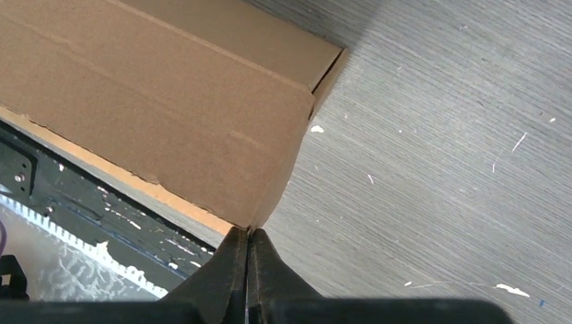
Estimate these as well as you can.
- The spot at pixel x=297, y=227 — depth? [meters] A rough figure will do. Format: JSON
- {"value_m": 0.41}
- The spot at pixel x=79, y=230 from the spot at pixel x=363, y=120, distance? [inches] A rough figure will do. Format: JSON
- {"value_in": 15}
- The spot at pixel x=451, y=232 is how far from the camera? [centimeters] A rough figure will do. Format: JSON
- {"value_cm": 37}
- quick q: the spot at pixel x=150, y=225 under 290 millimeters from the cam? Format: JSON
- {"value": false}
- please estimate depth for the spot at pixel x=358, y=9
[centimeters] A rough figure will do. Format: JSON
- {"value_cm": 30}
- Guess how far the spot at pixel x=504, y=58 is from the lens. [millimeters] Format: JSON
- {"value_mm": 293}
